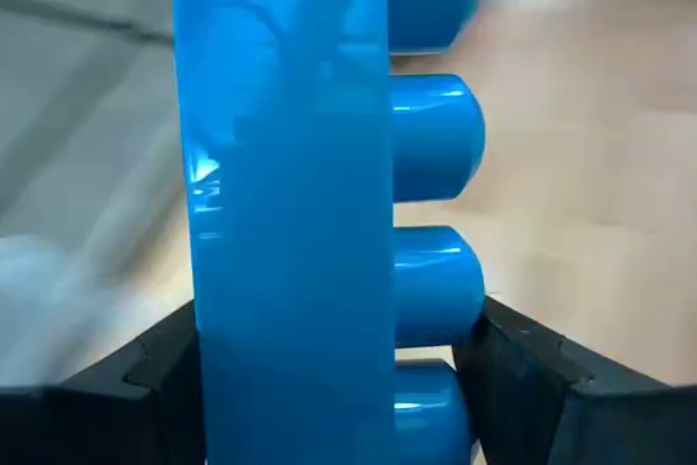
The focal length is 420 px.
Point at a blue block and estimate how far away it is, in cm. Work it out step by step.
Pixel: (438, 111)
Edges: (436, 75), (440, 199)
Size in the image = sqrt((440 - 436)^2 + (199 - 75)^2) = 124 px
True size ≈ 2.4 cm
Depth = focal length * true size / size in the image = 420 * 2.4 / 124 = 8.1 cm
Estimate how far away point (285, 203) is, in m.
0.072
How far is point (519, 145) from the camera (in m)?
0.401
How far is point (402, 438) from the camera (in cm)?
7.9
